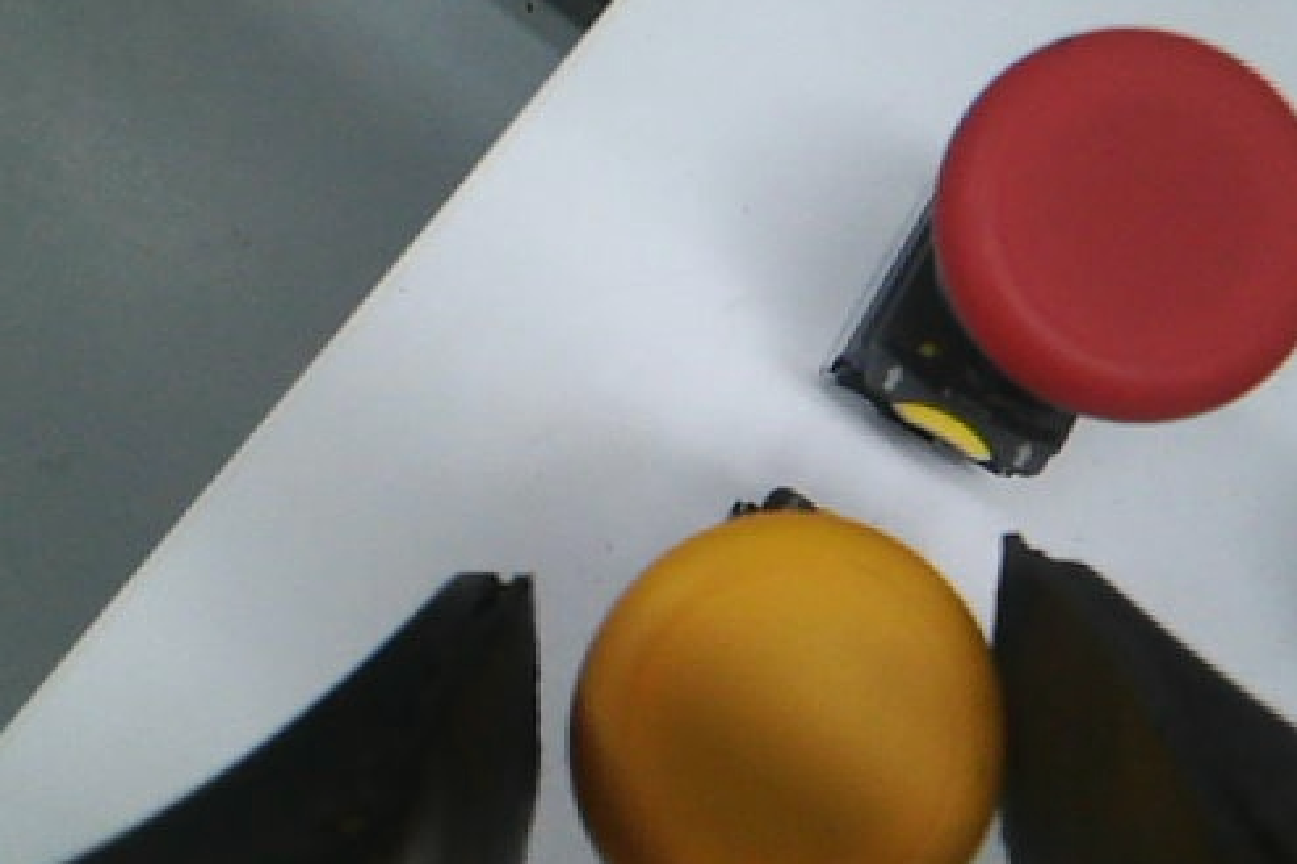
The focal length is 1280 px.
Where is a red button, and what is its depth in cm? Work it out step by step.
Location: (1132, 190)
Edges: (1134, 30), (1134, 418)
Span in the image = 418 - 30 = 388 px
Physical span: about 3.8 cm
Depth = focal length * physical span / span in the image = 1280 * 3.8 / 388 = 12.5 cm
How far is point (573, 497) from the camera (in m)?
0.189
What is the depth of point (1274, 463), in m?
0.200
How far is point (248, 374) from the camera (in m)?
0.938
